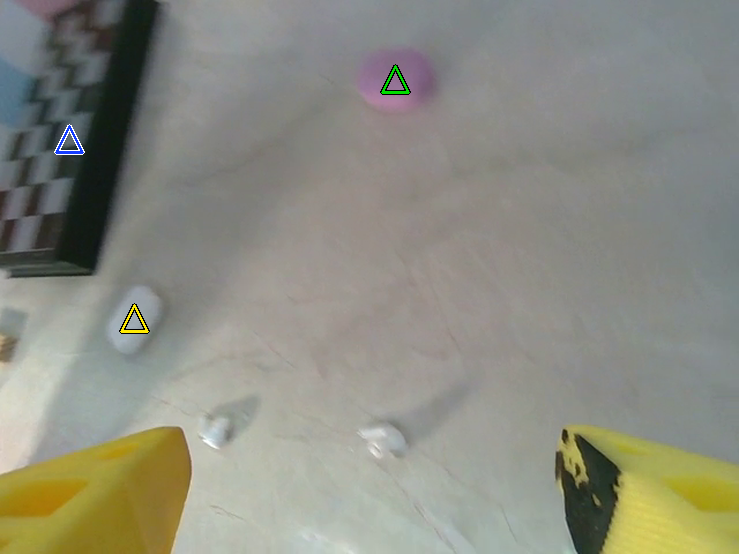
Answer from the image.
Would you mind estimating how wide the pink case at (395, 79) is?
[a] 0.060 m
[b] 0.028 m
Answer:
[a] 0.060 m
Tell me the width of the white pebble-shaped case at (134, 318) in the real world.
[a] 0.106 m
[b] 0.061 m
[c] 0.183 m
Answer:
[b] 0.061 m
